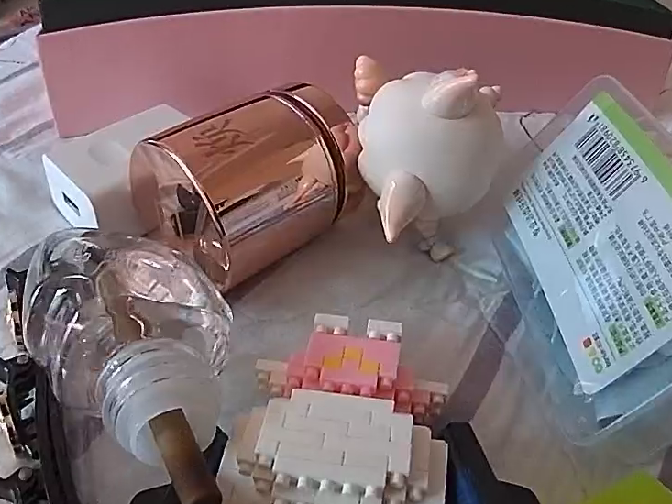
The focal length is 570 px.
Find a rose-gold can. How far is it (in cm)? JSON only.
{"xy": [246, 181], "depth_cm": 14.1}
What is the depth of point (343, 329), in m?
0.127
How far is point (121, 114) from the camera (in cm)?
21.0
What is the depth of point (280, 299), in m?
0.155
